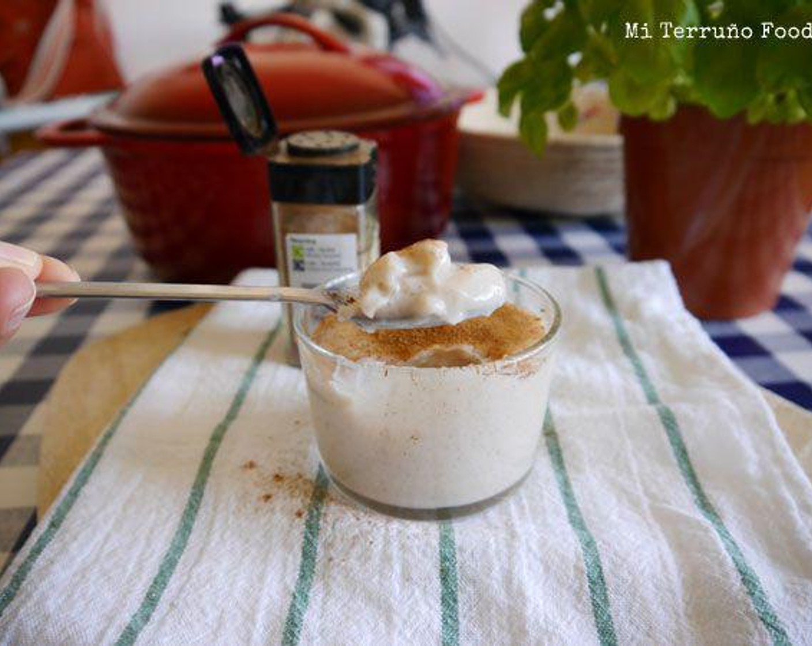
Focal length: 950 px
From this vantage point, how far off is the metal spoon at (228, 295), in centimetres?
Maybe 31.5 cm.
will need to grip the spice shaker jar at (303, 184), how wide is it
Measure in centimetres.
Something like 4.6 cm.
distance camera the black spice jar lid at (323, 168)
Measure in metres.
Approximately 0.359 m.
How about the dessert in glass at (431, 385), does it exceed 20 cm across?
no
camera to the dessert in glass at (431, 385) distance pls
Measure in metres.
Approximately 0.295 m.
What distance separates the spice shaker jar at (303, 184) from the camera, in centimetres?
The depth is 36.3 cm.
